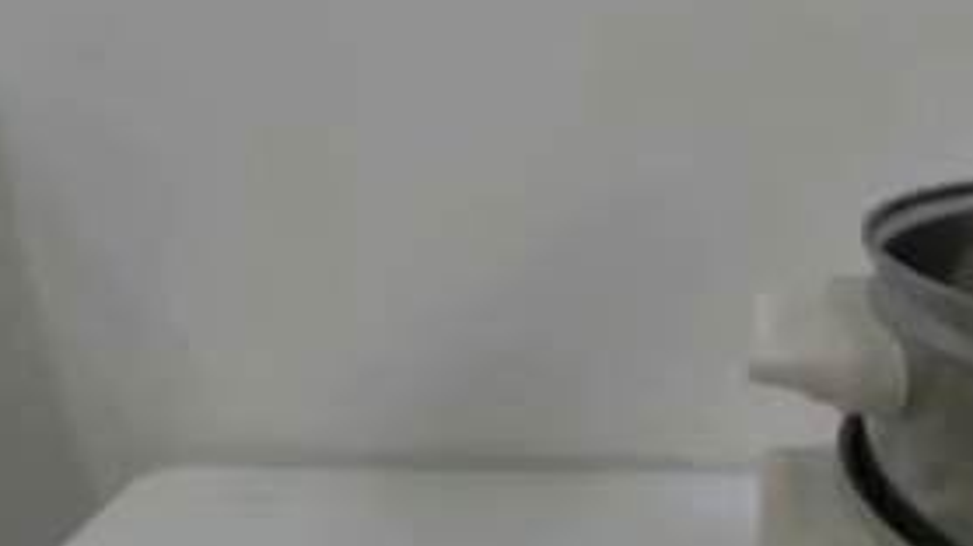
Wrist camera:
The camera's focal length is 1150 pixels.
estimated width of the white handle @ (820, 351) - 4.2 centimetres
